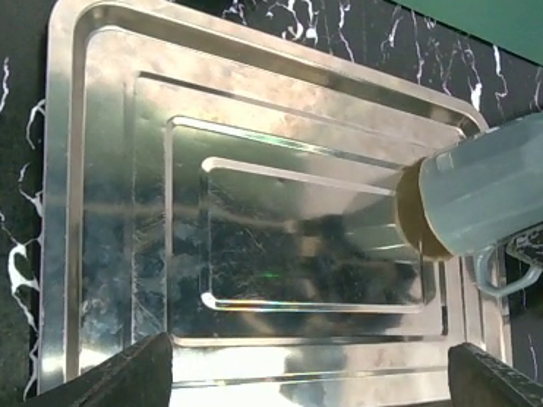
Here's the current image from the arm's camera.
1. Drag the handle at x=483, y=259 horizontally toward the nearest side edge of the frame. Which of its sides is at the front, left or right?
right
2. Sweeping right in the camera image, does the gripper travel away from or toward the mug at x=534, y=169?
toward
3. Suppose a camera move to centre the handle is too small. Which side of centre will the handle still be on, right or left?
right
